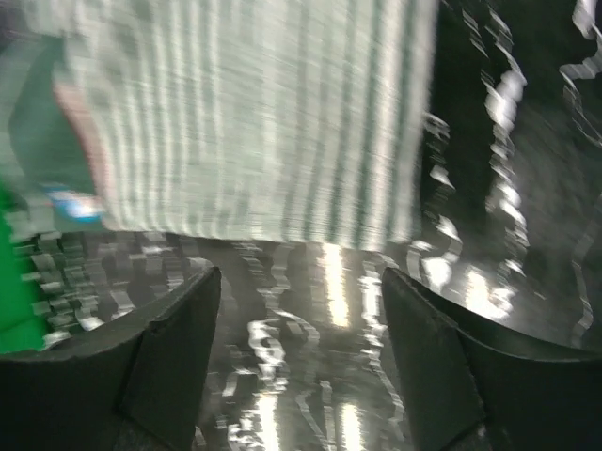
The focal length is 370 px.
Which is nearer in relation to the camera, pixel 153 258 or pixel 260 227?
pixel 260 227

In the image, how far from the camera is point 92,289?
1.252 feet

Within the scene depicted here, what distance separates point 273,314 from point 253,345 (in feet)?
0.13

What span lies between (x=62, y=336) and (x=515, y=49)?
509 millimetres

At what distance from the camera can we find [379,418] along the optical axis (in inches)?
11.51

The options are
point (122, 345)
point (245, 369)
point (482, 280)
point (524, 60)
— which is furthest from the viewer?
point (245, 369)

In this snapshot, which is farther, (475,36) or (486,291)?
(486,291)

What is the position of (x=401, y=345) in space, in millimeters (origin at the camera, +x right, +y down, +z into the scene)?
(32, 39, 122)

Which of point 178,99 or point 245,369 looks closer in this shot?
point 178,99

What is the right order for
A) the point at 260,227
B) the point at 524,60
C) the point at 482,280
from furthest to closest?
the point at 260,227, the point at 482,280, the point at 524,60

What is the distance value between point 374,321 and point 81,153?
277 mm

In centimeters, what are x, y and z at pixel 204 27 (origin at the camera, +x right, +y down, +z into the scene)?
(-7.0, -14.0, 25.4)

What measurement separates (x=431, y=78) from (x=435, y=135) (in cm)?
3.3

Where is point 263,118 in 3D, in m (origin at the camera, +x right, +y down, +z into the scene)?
(-0.028, -0.076, 0.253)

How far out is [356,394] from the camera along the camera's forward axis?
11.59 inches

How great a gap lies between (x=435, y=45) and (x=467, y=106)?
0.131ft

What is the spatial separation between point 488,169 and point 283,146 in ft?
0.43

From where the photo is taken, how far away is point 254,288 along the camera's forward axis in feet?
0.99

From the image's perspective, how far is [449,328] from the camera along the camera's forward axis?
0.281 ft

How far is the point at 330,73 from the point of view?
232mm

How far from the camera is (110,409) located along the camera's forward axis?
0.205 feet

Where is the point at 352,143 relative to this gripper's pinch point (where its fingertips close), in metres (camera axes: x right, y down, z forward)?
(0.032, -0.074, 0.086)

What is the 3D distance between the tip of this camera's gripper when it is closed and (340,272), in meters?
0.12

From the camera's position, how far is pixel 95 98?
0.987ft

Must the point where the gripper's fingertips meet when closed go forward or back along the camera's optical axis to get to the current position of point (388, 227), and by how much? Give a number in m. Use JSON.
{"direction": "forward", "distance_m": 0.084}

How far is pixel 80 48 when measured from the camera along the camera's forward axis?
29.7 cm

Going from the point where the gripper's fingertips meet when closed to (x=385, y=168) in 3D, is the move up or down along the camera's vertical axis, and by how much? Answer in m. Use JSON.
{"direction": "up", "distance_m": 0.057}
